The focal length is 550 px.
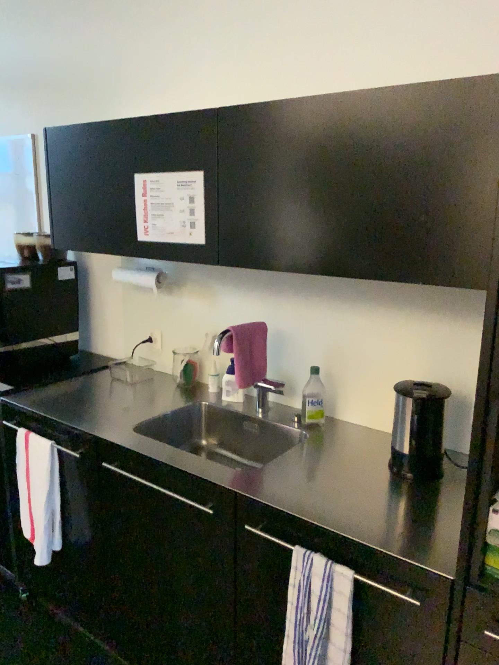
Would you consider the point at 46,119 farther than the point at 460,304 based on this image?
Yes

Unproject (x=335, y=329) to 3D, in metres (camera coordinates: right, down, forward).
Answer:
(0.29, 0.02, 1.86)

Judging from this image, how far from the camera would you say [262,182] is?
1.52 m

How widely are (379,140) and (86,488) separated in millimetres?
1383

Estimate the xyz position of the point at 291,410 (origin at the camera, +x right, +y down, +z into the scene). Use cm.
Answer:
(15, 31, 198)

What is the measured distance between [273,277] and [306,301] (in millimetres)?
154

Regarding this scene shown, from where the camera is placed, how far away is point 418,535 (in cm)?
125

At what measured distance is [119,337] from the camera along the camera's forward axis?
254 centimetres

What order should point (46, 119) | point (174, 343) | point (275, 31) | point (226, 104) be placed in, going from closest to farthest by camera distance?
1. point (275, 31)
2. point (226, 104)
3. point (174, 343)
4. point (46, 119)

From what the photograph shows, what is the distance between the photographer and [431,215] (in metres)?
1.25

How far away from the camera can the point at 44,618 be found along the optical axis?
216cm

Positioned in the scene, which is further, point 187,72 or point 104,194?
point 187,72

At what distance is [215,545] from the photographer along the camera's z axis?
1504 mm

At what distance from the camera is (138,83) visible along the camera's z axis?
7.24 ft

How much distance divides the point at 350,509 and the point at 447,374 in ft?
1.81

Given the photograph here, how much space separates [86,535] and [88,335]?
1.05m

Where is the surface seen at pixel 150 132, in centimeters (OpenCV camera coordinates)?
(-31, -61, 174)

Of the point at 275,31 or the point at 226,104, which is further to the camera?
the point at 226,104

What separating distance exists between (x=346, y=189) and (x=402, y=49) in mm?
523

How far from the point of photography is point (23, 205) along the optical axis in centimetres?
278

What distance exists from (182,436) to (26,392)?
0.64m

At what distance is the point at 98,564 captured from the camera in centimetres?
185

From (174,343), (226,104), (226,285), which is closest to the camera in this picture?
(226,104)
